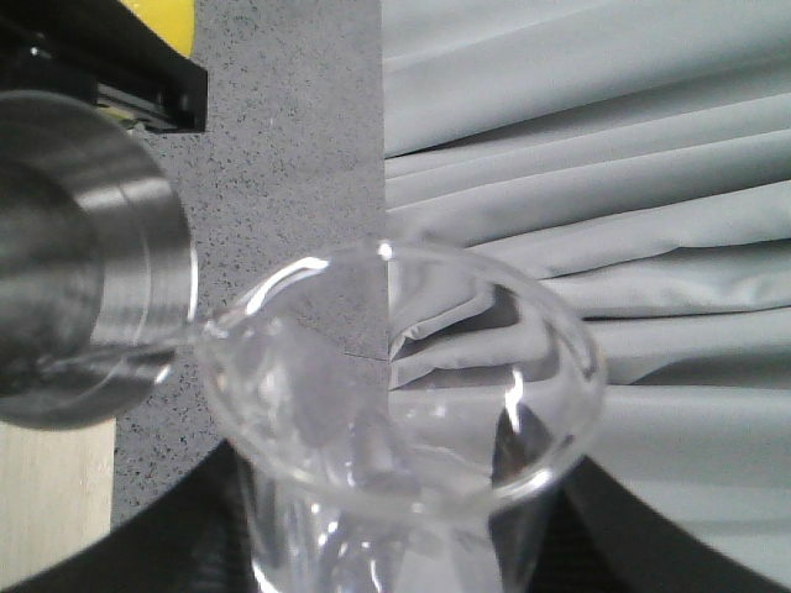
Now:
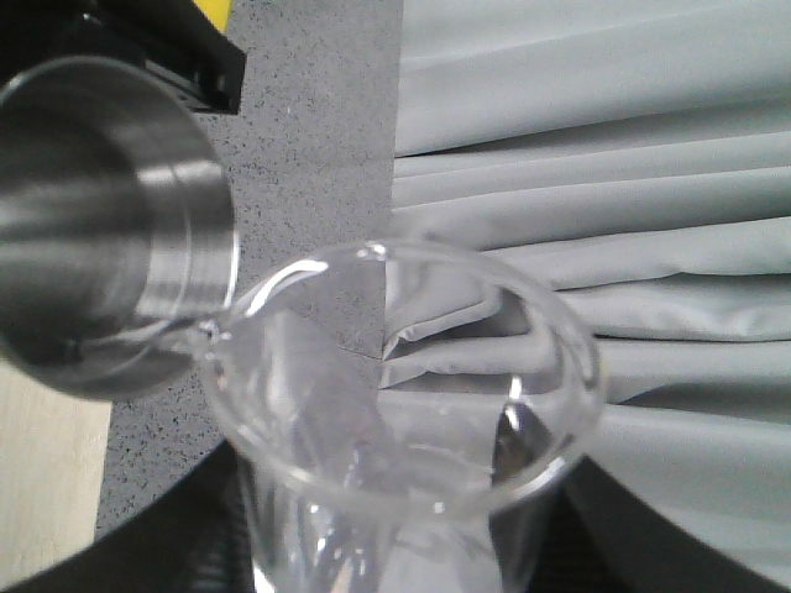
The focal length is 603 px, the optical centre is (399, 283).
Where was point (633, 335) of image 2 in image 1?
[637, 314]
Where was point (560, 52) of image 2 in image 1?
[541, 37]
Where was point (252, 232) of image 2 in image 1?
[245, 246]
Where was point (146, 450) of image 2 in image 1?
[156, 472]
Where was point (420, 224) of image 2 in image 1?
[416, 222]
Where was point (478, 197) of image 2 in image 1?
[472, 189]
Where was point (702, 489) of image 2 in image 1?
[720, 463]
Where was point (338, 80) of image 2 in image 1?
[320, 87]
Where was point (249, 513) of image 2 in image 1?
on the gripper
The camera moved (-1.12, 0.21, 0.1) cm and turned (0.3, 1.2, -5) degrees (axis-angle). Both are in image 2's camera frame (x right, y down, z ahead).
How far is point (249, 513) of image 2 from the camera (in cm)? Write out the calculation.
In image 1: it moves with the camera, so can't triangulate
Depth by eye ≈ 8.9 cm
